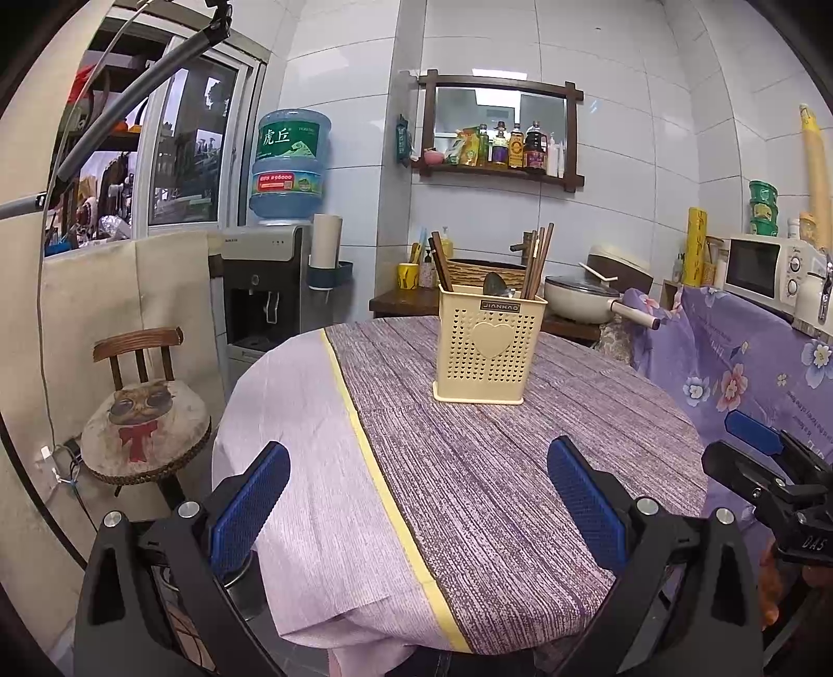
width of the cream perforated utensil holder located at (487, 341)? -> 0.133 metres
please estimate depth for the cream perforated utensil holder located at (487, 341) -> 0.410 metres
